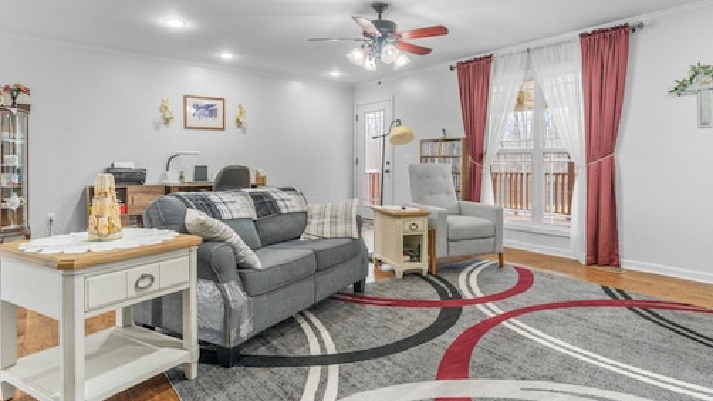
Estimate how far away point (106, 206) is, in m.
1.934
